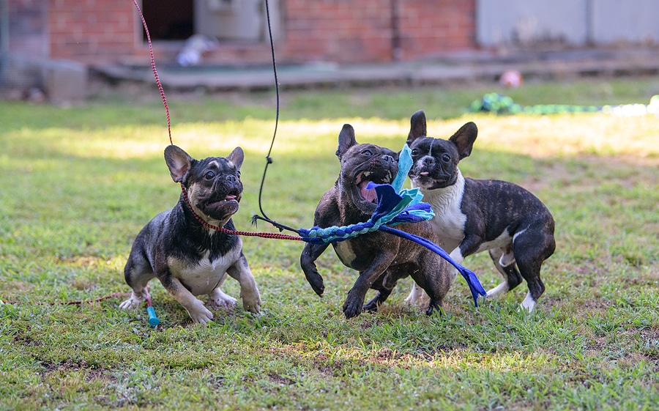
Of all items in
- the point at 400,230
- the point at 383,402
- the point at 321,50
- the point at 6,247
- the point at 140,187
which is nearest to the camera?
the point at 383,402

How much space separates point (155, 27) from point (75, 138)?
1182cm

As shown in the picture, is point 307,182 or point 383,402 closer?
point 383,402

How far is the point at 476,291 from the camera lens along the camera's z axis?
492 cm

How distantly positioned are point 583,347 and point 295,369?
1762 millimetres

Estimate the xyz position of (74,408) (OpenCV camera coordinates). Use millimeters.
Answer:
(-1302, 1035, 4035)

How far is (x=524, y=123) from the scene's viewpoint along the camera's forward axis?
1247cm

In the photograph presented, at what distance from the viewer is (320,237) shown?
484 cm

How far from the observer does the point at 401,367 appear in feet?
14.9

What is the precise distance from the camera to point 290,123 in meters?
13.2

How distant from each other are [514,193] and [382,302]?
1240 mm

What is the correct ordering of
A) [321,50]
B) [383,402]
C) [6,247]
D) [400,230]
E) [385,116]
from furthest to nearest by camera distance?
[321,50], [385,116], [6,247], [400,230], [383,402]

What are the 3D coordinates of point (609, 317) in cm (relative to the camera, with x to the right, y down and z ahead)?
(187, 75, 527)

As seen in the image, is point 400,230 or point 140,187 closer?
point 400,230

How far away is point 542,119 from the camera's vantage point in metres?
12.7

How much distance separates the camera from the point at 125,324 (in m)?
5.34

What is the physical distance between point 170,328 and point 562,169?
6396 millimetres

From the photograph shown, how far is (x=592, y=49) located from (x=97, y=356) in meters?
16.1

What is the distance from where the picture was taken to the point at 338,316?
5441 millimetres

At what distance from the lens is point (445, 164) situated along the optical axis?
5492 mm

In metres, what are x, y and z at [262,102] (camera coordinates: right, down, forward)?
(-1.28, -1.95, 15.06)

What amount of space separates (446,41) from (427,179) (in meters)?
12.9

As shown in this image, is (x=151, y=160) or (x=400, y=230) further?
(x=151, y=160)
